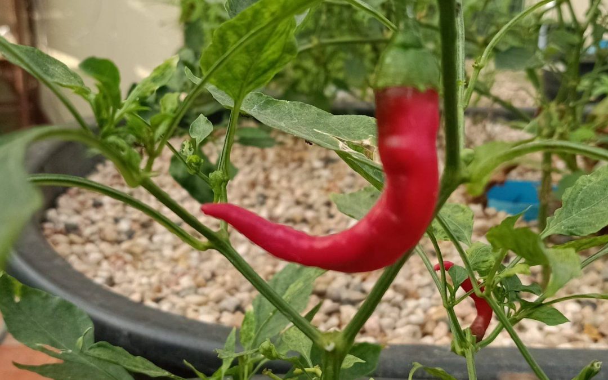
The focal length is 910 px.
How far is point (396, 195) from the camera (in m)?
0.19
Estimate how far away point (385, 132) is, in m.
0.19
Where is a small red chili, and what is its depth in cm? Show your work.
Pixel: (400, 172)
Edge pixels: (311, 265), (438, 75)
Apparent size = sqrt((438 - 311)**2 + (265 - 75)**2) = 229 px
Actual size ~ 4.8 cm
Depth = focal length * actual size / apparent size = 910 * 4.8 / 229 = 19.1 cm
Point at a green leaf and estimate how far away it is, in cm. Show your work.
Pixel: (309, 123)
Edge pixels: (207, 88), (375, 144)
Apparent size = sqrt((375 - 207)**2 + (144 - 88)**2) = 177 px
Actual size ~ 4.7 cm
Depth = focal length * actual size / apparent size = 910 * 4.7 / 177 = 24.2 cm
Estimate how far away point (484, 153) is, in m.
0.20
